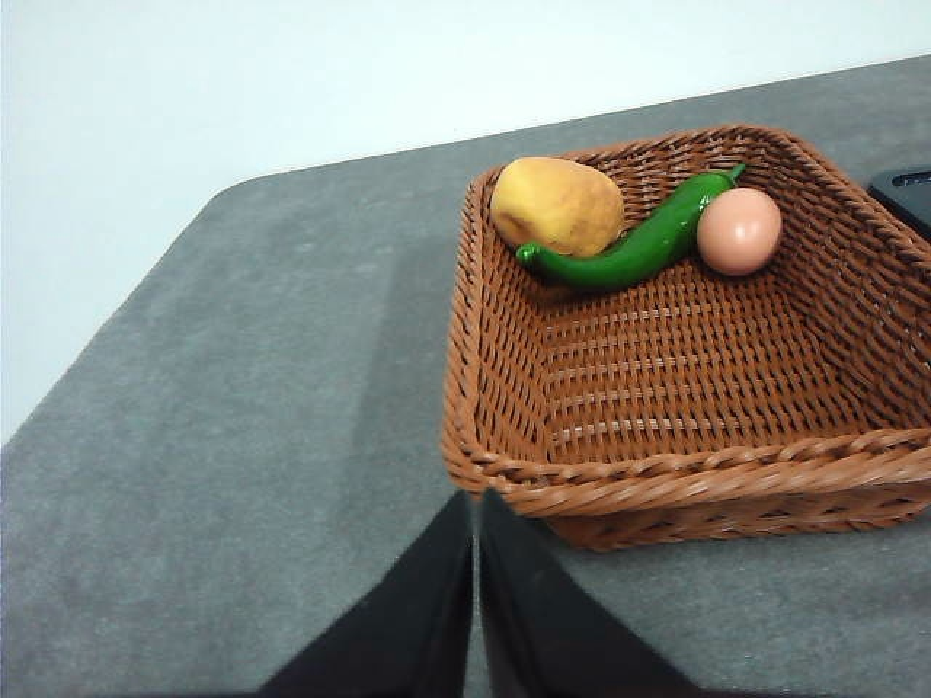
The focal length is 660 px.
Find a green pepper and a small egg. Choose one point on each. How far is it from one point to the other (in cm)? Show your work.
Green pepper: pixel (640, 247), depth ≈ 36.8 cm
Small egg: pixel (738, 229), depth ≈ 34.6 cm
Offset in the image plane ≈ 4.6 cm
Depth offset = 36.8 - 34.6 = 2.2 cm
Total distance = √(offset in the image plane² + depth offset²) = √(4.6² + 2.2²) = 5.1 cm
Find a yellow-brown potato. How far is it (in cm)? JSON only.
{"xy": [557, 204], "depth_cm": 34.5}
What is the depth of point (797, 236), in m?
0.345
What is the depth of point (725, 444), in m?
0.271
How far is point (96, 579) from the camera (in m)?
0.279
